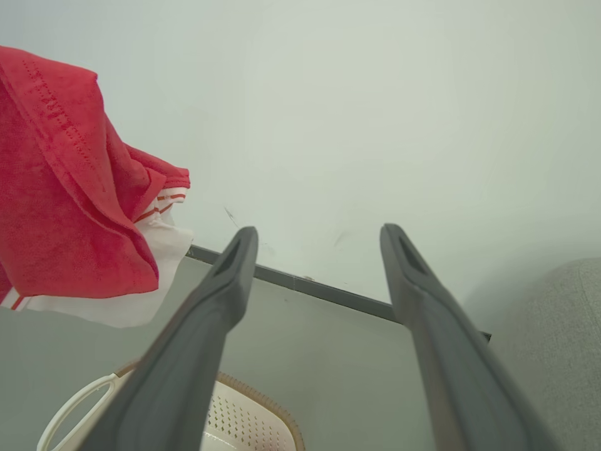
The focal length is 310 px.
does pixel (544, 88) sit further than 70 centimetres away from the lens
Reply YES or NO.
NO
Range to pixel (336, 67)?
42.8 centimetres
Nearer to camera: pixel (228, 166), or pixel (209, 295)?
Pixel (209, 295)
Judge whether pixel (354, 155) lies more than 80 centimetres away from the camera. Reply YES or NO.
NO
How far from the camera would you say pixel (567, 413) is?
25.5 centimetres
